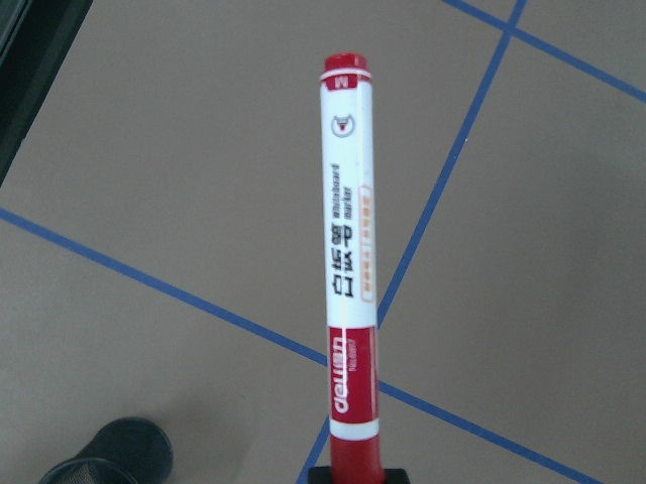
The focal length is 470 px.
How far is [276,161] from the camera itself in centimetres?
48.3

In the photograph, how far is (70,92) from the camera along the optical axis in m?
0.473

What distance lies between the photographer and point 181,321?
18.90 inches

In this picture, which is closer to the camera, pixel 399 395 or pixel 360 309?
pixel 360 309

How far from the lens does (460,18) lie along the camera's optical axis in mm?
490

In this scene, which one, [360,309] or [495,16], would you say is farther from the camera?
[495,16]

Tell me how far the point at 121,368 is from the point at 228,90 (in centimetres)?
30.5

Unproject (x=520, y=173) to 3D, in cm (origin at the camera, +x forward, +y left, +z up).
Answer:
(49.5, -20.8, 7.4)

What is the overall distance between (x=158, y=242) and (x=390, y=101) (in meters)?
0.279

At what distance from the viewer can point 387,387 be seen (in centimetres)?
49.1

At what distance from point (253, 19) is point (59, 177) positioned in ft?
0.839

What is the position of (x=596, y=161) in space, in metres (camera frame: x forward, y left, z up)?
(0.498, -0.291, 0.088)

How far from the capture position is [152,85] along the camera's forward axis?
0.477 metres

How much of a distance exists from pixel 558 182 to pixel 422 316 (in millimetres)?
203

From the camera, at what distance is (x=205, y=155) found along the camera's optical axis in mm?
480

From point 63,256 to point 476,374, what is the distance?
445 mm

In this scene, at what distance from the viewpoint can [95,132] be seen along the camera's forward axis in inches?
18.69

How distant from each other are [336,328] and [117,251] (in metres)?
0.401

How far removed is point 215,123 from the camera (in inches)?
18.91

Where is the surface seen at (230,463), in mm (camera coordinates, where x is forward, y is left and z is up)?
(484, 95, -227)
